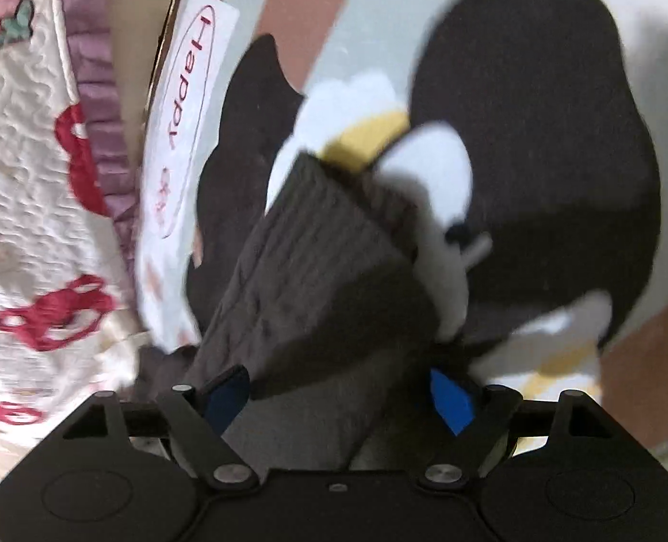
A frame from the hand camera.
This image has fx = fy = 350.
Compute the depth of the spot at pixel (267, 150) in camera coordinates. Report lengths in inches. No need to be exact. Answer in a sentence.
The range from the camera to the spot at pixel (267, 150) is 9 in.
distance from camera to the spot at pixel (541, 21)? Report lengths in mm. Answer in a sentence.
From where the picture was taken, the spot at pixel (541, 21) is about 87 mm away.
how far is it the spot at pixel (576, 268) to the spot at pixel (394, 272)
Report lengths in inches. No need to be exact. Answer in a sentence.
Measured in 3D, the distance from the spot at pixel (576, 268) to the spot at pixel (394, 272) is 3 in.
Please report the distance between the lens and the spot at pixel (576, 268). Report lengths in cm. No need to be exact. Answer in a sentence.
From where the picture was taken, the spot at pixel (576, 268) is about 11 cm away.
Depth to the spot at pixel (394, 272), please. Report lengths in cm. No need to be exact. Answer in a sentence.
In camera coordinates, the spot at pixel (394, 272) has a depth of 15 cm.
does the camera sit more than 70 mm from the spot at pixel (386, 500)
nope
